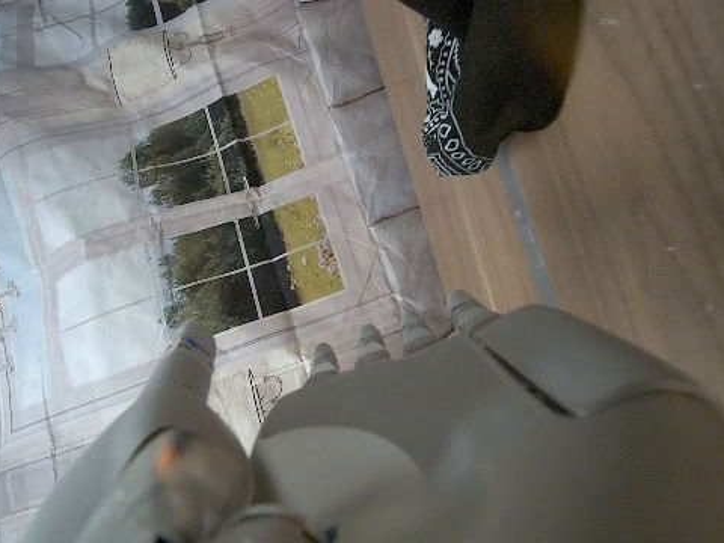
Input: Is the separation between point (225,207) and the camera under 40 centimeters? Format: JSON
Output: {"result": false}
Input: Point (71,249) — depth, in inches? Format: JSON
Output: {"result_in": 17.5}
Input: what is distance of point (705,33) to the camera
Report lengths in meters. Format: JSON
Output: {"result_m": 0.115}
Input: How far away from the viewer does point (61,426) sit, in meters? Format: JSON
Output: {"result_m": 0.428}
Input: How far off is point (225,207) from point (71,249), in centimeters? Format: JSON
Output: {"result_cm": 22.9}
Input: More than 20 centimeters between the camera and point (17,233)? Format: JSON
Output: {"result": true}
